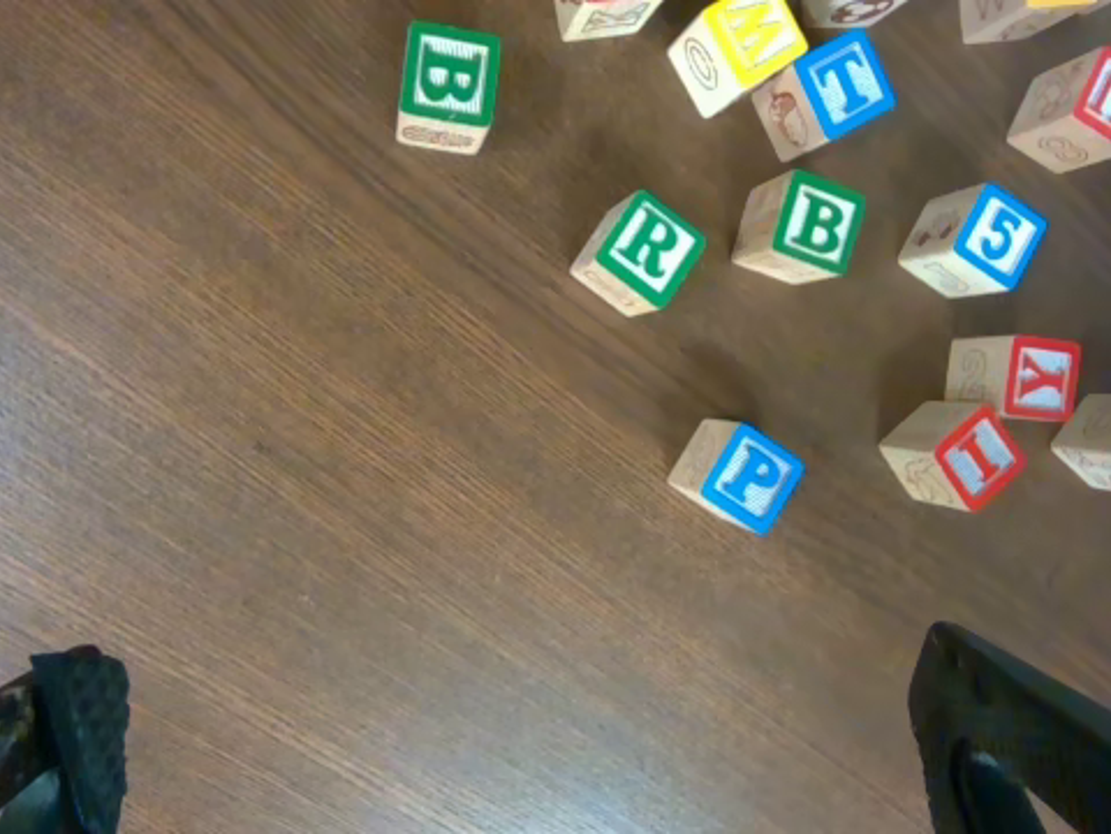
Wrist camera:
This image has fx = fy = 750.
In this image, is the wooden block located at (x=950, y=450) narrower than 2 centimeters?
no
distance from camera to the green block located at (x=452, y=66) (centimeters)? Leave out the unit.
24.2
how far away is the green block located at (x=452, y=66) from the yellow block located at (x=755, y=59)
Measure in centimeters. Leave out the unit.
10.5
